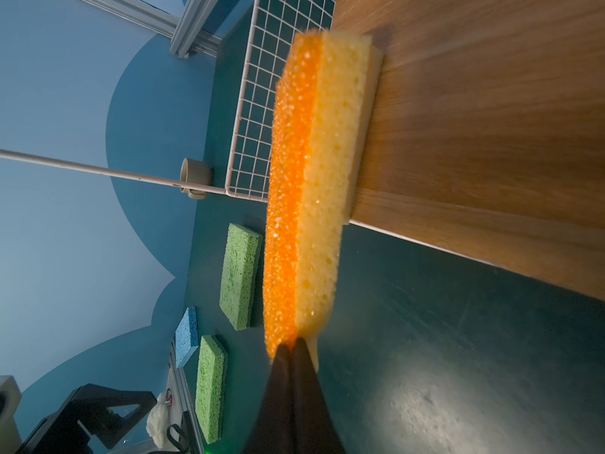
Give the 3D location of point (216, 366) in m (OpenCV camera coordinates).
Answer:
(-0.126, 0.188, 0.376)

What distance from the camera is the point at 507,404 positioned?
127 millimetres

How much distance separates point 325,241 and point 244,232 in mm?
242

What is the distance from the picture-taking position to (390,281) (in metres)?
0.178

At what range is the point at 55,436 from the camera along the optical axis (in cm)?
22.7

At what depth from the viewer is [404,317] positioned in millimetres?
168

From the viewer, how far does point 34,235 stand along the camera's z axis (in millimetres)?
502

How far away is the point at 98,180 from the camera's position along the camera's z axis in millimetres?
536

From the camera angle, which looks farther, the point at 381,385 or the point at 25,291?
the point at 25,291

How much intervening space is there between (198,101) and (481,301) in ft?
2.188

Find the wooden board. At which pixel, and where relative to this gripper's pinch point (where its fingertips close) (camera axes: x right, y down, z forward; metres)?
(490,117), offset (0.096, -0.092, 0.026)

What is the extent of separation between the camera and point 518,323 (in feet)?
0.409

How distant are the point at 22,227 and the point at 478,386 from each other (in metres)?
0.754

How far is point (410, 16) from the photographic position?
0.158 m

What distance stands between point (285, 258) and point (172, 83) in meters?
0.650

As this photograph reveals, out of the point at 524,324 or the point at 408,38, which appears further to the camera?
the point at 408,38

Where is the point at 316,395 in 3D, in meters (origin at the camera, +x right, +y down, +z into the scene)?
(0.003, 0.042, 0.071)

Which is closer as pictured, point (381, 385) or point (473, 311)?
point (473, 311)
